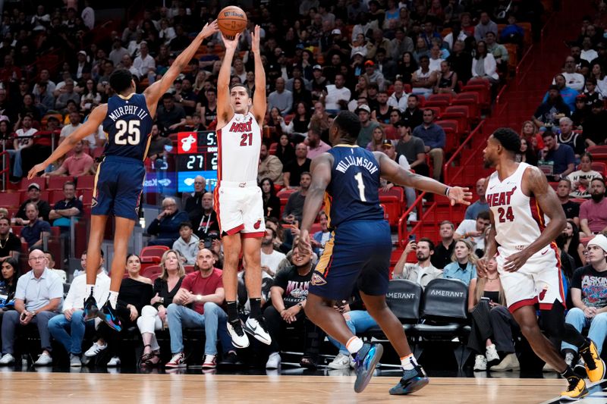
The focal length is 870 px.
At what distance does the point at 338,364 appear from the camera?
10.2m

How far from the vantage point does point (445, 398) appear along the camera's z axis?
22.5 feet

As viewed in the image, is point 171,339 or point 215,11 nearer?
point 171,339

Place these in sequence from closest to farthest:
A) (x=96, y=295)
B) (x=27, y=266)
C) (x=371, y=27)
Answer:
(x=96, y=295) → (x=27, y=266) → (x=371, y=27)

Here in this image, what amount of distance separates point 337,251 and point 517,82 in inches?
475

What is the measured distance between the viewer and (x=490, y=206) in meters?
7.21

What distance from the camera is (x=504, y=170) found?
7.22m

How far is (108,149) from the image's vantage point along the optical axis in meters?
8.48

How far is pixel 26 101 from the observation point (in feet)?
66.9

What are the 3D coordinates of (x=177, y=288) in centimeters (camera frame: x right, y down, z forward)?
(-166, 115, 1151)

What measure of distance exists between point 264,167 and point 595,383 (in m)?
8.81

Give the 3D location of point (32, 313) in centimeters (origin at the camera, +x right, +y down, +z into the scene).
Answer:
(-363, 149, 1162)

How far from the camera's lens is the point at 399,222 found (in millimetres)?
13125

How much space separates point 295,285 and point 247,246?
2.57 meters

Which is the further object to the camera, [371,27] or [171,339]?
[371,27]

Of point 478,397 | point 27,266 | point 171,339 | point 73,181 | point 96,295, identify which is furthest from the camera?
point 73,181

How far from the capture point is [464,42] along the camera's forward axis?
17.4 meters

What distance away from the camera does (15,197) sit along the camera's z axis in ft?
54.2

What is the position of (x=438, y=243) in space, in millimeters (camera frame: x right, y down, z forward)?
(1987, 616, 12820)

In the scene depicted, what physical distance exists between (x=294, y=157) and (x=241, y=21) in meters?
7.10

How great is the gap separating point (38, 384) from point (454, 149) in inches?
393

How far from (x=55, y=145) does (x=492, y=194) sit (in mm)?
12197
